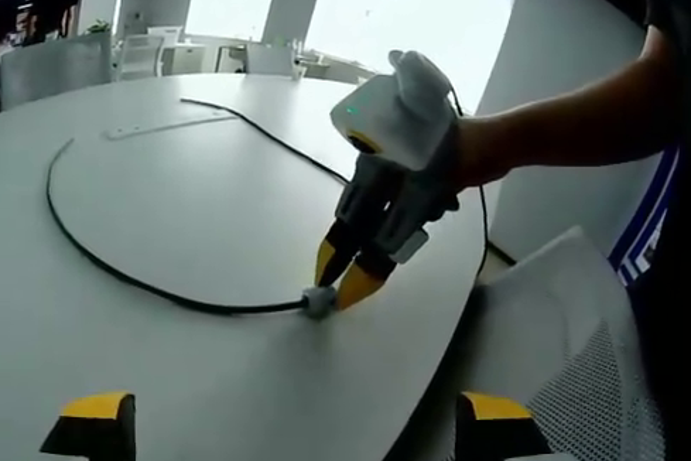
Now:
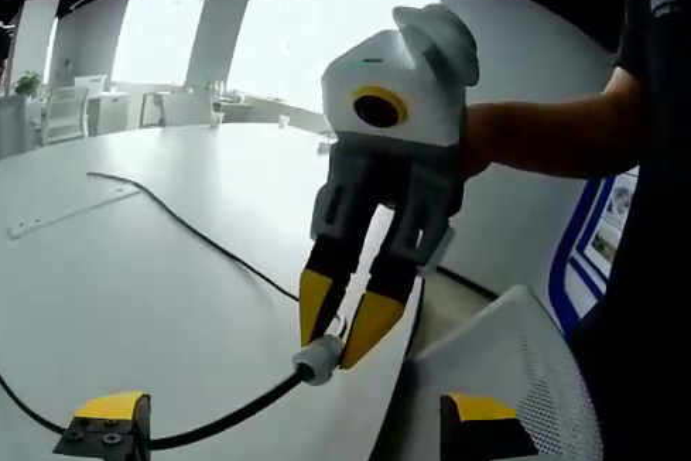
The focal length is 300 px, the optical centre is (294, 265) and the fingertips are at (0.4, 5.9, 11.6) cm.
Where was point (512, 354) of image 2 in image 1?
[577, 291]
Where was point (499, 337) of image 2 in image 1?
[562, 275]
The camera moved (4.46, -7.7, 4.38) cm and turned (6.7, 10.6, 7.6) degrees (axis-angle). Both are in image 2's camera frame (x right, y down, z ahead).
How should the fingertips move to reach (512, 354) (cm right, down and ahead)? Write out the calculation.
Same point in image 1: (577, 291)
Lens distortion: too large to triangulate
Estimated depth ≈ 22.6 cm
Right of the camera ≈ 21.2 cm
Down from the camera ≈ 8.7 cm
From the fingertips = (right, down, depth) − fingertips = (21.2, 8.7, 22.6) − (0.4, 5.9, 11.6) = (20.8, 2.8, 11.0) cm
Between the fingers? no
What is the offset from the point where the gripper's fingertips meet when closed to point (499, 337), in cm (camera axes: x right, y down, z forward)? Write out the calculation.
Same point in image 1: (562, 275)
Lens distortion: too large to triangulate
Estimated depth ≈ 25.5 cm
Right of the camera ≈ 21.5 cm
Down from the camera ≈ 7.6 cm
From the fingertips = (right, down, depth) − fingertips = (21.5, 7.6, 25.5) − (0.4, 5.9, 11.6) = (21.1, 1.7, 13.9) cm
Between the fingers? no
